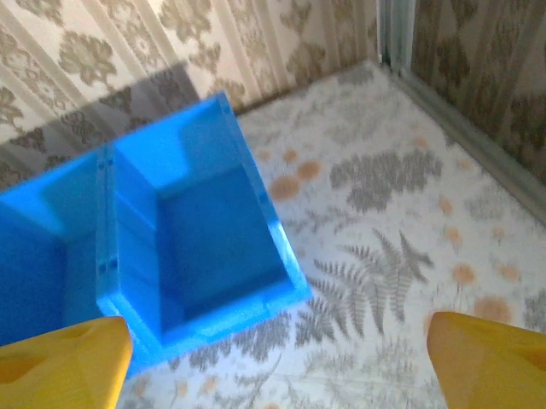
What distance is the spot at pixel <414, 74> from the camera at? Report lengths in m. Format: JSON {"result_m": 0.541}
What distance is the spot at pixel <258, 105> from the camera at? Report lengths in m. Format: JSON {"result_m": 0.563}
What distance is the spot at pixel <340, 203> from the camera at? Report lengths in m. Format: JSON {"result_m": 0.395}
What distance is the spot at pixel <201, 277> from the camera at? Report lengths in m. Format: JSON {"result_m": 0.384}
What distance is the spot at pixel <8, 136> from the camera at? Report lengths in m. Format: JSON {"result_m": 0.466}
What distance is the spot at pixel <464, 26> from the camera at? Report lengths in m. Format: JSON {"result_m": 0.401}
